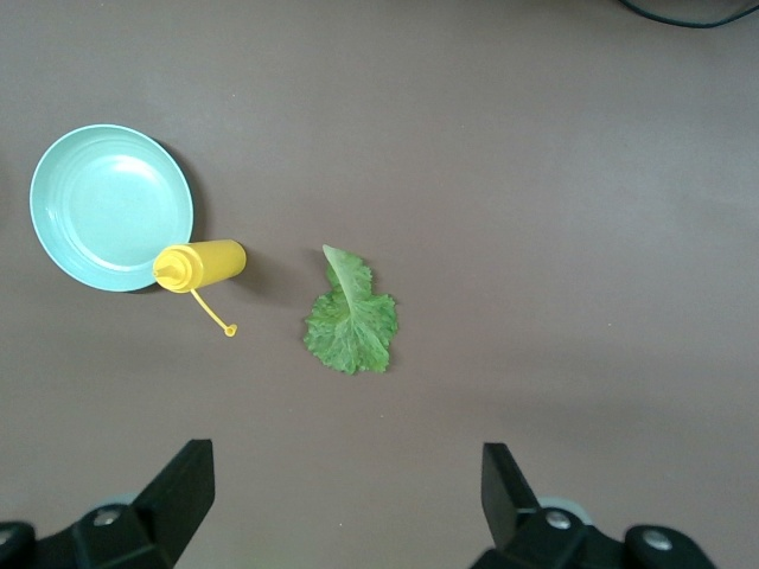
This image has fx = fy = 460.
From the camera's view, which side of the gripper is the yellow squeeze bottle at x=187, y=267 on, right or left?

left

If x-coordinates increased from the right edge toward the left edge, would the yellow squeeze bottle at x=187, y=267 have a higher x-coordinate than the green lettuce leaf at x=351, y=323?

yes

